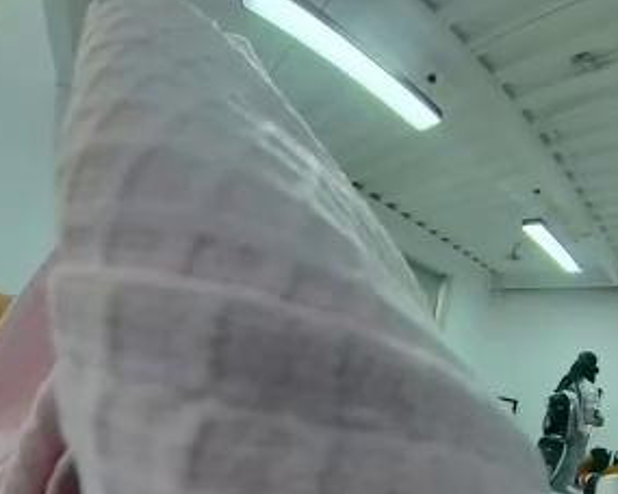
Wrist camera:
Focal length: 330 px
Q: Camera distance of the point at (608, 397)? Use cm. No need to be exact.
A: 263 centimetres
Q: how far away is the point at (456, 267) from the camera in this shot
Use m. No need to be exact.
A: 4.28 metres
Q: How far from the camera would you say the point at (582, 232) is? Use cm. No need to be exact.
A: 259 centimetres
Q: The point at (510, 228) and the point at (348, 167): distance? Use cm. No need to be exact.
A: 200 centimetres
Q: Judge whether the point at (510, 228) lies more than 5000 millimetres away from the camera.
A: no
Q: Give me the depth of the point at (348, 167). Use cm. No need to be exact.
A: 350 centimetres
